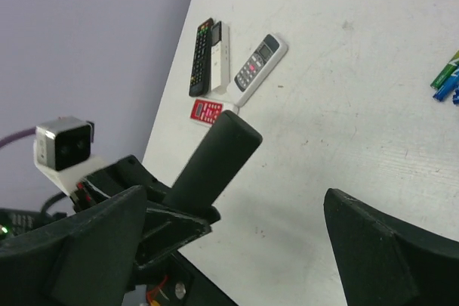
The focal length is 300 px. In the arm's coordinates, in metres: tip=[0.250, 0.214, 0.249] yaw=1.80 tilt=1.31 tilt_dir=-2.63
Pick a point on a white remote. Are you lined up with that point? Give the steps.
White remote: pixel (272, 48)
Where the gripper would land if it went straight down: (403, 226)
Offset right in the image ≈ -0.146 m
Offset up in the image ≈ 0.295 m
Image right, in the arm's axes = (cos(yaw), sin(yaw)) = (cos(1.80), sin(1.80)) = (-0.227, 0.974)
Image up, in the arm's axes = (-sin(yaw), cos(yaw)) = (-0.974, -0.227)
Move = offset right × image right + offset up × image up = -0.146 × (-0.227, 0.974) + 0.295 × (-0.974, -0.227) = (-0.254, -0.209) m
New position = tip + move = (0.250, 0.214) + (-0.254, -0.209) = (-0.004, 0.005) m
Length of the move = √((-0.254)² + (-0.209)²) = 0.329 m
Lined up (within 0.02 m)? 0.329 ≥ 0.02, so no
